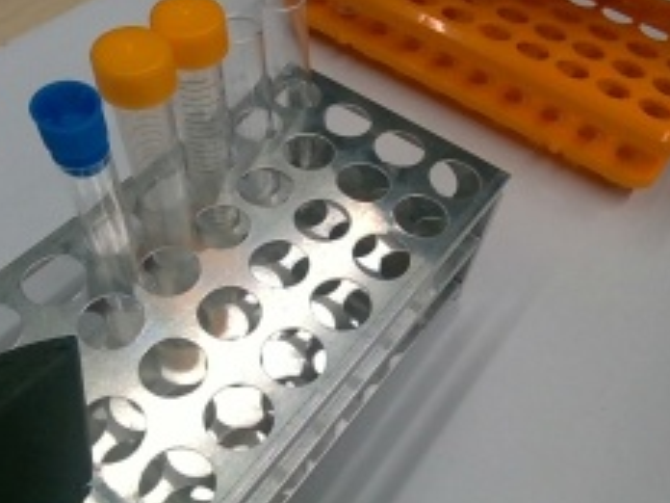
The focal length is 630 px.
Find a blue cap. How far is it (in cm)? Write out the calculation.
Location: (64, 105)
Edges: (42, 138), (103, 112)
Span in the image = sqrt((103 - 42)^2 + (138 - 112)^2) = 66 px
Real span ≈ 1.6 cm
Distance from the camera = focal length * real span / span in the image = 630 * 1.6 / 66 = 15.3 cm
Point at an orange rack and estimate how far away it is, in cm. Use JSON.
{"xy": [587, 62], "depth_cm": 31.8}
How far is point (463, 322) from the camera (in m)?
0.281
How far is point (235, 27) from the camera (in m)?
0.198
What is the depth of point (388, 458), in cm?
24.3
